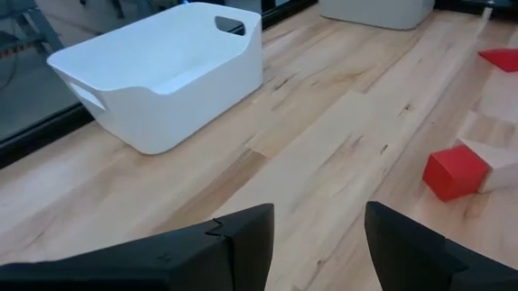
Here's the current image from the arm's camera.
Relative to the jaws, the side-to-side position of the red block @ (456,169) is 11.3 centimeters right.
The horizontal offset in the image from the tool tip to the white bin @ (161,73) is 18.9 centimeters left.
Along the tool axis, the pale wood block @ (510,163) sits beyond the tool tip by 11.0 centimeters.
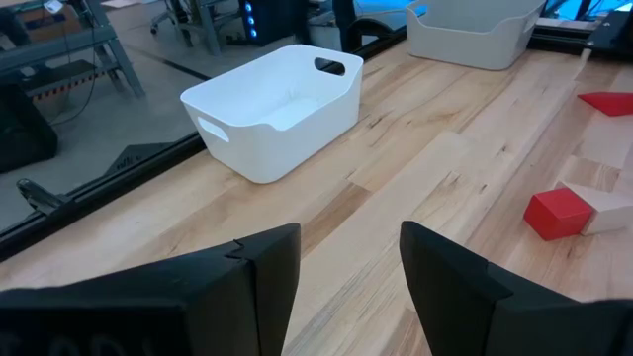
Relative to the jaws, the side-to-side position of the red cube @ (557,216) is 17.7 centimeters right.
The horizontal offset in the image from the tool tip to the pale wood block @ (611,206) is 22.1 centimeters right.
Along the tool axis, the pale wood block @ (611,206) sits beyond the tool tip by 13.5 centimeters.
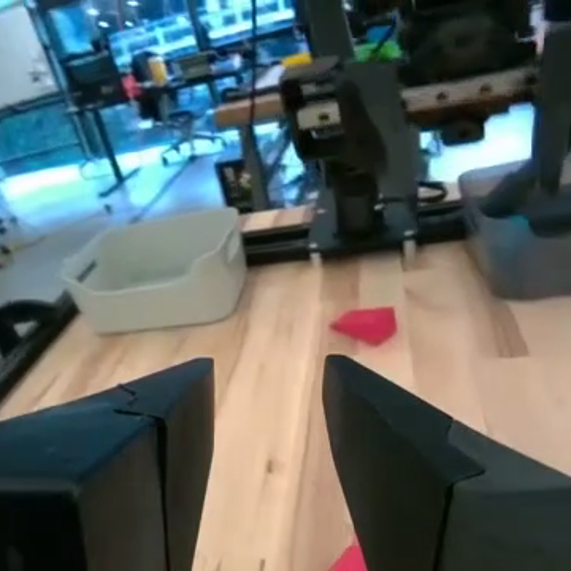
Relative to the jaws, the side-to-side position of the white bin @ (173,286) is 6.0 centimeters left.
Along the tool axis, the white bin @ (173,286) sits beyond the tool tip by 41.8 centimeters.
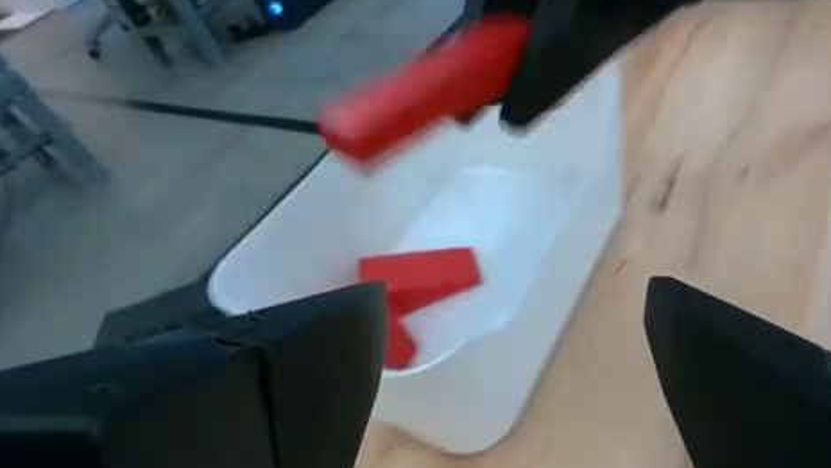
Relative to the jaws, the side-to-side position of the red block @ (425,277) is 3.0 centimeters left.
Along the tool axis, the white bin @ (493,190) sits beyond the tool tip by 26.2 centimeters.
